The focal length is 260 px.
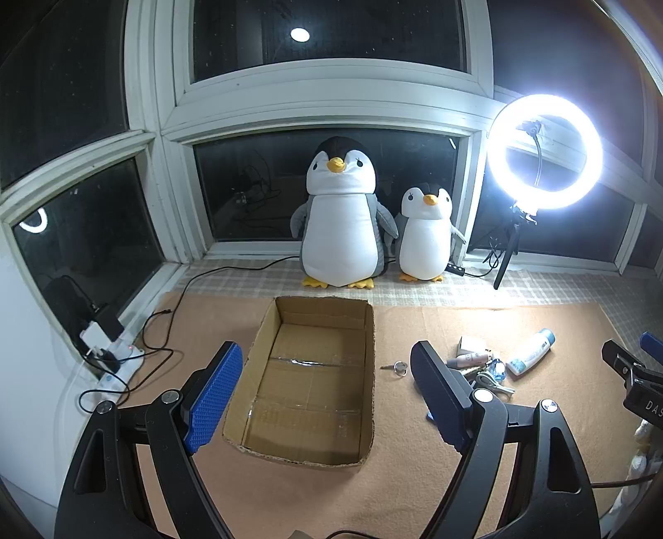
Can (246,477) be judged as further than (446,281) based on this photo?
No

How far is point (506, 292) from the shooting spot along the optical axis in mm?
501

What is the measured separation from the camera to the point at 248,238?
0.685 m

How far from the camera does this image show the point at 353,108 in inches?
15.89

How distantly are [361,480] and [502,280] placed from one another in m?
0.562

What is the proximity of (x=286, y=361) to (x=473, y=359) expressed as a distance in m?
0.303

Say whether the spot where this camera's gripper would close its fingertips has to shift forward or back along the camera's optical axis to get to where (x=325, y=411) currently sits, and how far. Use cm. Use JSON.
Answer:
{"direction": "forward", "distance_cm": 18.8}

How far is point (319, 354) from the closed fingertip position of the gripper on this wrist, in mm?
283

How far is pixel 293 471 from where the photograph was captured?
0.251 metres

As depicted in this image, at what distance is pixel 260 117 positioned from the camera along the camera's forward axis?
1.394 feet

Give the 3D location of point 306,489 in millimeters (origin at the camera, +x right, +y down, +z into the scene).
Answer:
(-23, 263, 230)

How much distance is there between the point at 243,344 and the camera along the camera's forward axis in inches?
16.73

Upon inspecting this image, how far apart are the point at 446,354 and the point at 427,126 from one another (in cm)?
43.8

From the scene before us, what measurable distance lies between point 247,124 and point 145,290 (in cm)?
45.7

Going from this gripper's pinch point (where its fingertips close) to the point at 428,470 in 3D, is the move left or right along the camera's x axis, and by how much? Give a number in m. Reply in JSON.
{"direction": "right", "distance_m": 0.132}

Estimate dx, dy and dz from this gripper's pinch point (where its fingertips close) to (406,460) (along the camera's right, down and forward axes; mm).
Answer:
(105, 204, 123)

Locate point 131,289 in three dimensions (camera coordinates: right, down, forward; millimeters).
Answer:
(-473, 32, 488)

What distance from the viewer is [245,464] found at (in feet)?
0.835

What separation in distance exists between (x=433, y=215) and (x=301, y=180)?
0.308 m

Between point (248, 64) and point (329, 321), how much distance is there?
0.548 metres

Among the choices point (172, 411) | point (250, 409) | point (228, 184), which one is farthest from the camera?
point (228, 184)

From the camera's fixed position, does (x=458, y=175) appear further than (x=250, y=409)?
Yes

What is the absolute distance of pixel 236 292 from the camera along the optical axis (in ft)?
1.794

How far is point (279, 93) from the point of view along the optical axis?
15.54 inches

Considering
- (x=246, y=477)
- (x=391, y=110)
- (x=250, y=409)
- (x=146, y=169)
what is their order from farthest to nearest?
(x=146, y=169) > (x=391, y=110) > (x=250, y=409) > (x=246, y=477)

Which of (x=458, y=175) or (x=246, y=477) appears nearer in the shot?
(x=246, y=477)

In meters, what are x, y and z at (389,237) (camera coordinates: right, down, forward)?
(0.137, -0.082, 0.529)
